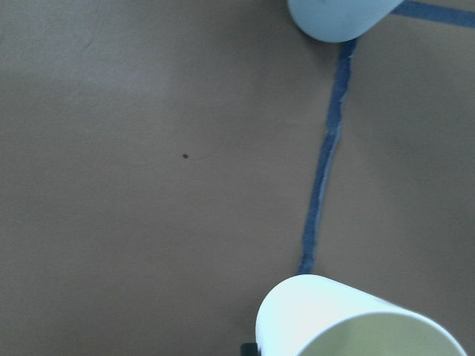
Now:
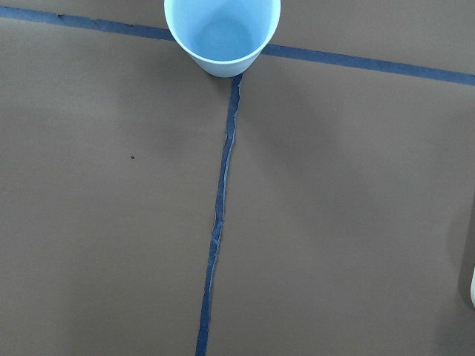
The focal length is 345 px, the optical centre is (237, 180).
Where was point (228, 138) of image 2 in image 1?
[330, 134]
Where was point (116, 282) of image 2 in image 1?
[146, 341]
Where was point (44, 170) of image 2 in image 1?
[57, 166]
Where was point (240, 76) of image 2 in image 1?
[354, 42]
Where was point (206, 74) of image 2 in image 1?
[304, 37]
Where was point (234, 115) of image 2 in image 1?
[340, 100]
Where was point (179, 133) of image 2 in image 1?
[257, 123]
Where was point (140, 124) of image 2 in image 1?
[200, 108]
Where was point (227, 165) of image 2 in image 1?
[326, 175]
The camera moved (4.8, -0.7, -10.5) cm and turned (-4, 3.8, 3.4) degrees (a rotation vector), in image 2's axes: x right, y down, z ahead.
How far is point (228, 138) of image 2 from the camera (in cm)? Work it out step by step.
Match in image 1: (330, 134)
Lens distortion: small
With the camera's turn undone = (330, 134) rotated by (4, -3.8, -3.4) degrees = (303, 105)
Shift in x = 303 - 228 = 75 px
Pixels from centre = 303 - 237 = 66 px
Depth = (focal length * move right - pixels from centre * move ahead) / shift = (345 * 4.8 - 66 * (-10.5)) / 75 = (1656 - (-693)) / 75 = 2349 / 75 = 31.3 cm
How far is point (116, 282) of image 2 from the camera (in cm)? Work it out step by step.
Match in image 1: (146, 341)
Lens distortion: small
With the camera's turn undone = (146, 341) rotated by (4, -3.8, -3.4) degrees = (133, 321)
Shift in y = 321 - 282 = 39 px
Pixels from centre = 321 - 180 = 141 px
Depth = (focal length * move down - pixels from centre * move ahead) / shift = (345 * (-0.7) - 141 * (-10.5)) / 39 = (-241.5 - (-1480.5)) / 39 = 1239 / 39 = 31.8 cm
